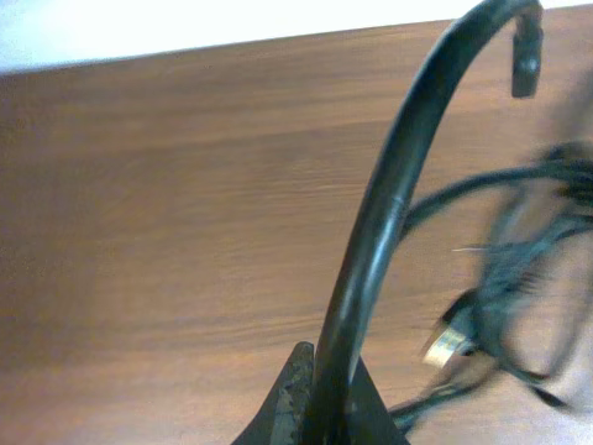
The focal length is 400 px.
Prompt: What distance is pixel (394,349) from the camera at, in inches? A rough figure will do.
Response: It's about 18 inches away.

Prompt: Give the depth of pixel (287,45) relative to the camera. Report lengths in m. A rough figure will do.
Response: It's about 0.58 metres away.

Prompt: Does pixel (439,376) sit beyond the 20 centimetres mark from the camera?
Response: Yes

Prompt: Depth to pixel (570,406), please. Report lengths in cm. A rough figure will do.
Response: It's 42 centimetres away.

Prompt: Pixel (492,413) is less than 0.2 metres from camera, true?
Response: No

